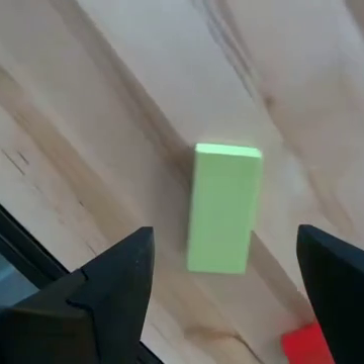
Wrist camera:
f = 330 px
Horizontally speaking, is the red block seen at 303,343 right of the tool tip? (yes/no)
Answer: yes
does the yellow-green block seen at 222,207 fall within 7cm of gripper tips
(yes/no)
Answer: yes
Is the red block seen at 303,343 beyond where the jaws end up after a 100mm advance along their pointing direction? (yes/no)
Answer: no
